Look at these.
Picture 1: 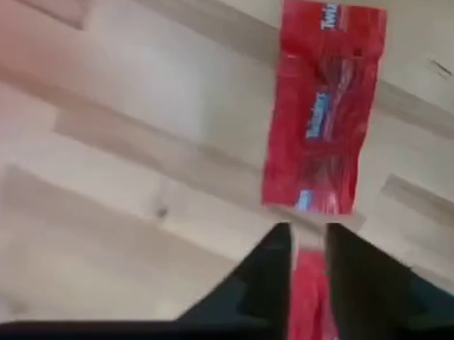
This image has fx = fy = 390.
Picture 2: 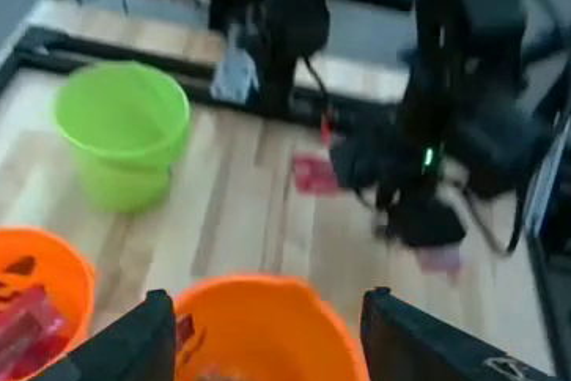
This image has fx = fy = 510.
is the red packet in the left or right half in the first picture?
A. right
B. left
A.
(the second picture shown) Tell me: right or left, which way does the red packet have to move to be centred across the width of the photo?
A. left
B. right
B.
